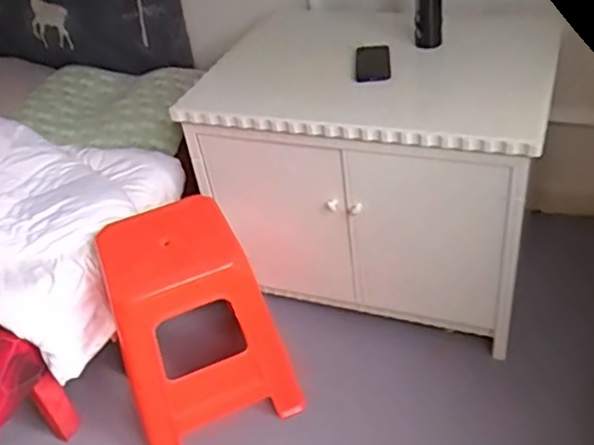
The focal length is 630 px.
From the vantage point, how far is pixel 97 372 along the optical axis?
1.568m

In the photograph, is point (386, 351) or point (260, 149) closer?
point (260, 149)

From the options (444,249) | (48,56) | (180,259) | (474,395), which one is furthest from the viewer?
(48,56)

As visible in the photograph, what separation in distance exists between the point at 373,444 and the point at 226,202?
736 mm

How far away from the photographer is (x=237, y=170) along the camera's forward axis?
1.489 meters

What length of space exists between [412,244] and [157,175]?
27.35 inches

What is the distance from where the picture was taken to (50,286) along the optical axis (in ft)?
4.578

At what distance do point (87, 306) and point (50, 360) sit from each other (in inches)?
5.29

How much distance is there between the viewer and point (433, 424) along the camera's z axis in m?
1.580

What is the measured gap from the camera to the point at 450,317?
1.536m

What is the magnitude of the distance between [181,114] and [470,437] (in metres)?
1.030

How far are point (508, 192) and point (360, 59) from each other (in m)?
0.460

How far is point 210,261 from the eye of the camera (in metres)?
1.255

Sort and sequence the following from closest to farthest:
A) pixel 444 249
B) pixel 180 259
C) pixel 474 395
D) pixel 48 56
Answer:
1. pixel 180 259
2. pixel 444 249
3. pixel 474 395
4. pixel 48 56

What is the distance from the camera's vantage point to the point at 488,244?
1.328 meters

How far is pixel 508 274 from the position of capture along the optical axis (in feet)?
4.477

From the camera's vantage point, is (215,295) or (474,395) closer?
(215,295)

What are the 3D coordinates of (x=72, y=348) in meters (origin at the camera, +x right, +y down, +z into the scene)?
(-0.480, 0.270, 1.361)

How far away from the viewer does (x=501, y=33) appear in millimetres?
1429

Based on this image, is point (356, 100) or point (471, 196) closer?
point (471, 196)

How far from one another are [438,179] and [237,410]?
26.94 inches

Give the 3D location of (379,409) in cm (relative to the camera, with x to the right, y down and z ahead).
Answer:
(22.0, 49.6, 166.5)

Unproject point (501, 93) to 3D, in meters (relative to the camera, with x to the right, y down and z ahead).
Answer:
(0.471, -0.297, 1.444)
